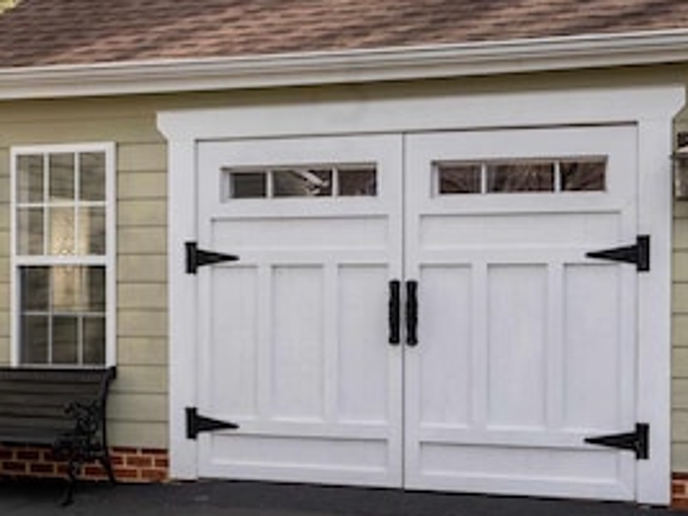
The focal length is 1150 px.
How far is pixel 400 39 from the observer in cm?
656

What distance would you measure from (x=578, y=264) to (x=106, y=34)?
140 inches

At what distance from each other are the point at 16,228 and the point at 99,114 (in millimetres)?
930

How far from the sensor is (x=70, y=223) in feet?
24.6

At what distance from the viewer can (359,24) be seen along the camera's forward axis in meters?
6.91

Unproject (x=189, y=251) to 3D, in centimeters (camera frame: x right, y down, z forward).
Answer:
(-93, -5, 713)

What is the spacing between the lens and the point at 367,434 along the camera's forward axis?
674 centimetres

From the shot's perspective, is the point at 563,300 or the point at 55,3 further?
the point at 55,3

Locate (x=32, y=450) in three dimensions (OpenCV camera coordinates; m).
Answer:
(-1.92, 1.18, 7.50)

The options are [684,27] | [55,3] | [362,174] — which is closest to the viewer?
[684,27]

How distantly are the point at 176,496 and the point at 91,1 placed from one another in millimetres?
3672

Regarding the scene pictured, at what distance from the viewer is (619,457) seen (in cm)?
614

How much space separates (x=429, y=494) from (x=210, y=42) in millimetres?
3032

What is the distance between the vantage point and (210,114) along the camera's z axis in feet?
23.2

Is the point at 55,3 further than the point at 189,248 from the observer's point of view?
Yes

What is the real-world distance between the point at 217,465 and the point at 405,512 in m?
1.41

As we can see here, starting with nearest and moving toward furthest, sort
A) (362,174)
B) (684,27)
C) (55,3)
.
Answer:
(684,27) < (362,174) < (55,3)

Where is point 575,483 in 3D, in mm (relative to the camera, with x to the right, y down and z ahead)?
(1263, 1221, 6243)

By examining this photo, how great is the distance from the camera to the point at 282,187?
7009 millimetres

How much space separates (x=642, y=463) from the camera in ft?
19.9

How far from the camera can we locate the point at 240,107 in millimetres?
7000

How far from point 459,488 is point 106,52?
11.4ft

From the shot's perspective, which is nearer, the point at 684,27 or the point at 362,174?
the point at 684,27
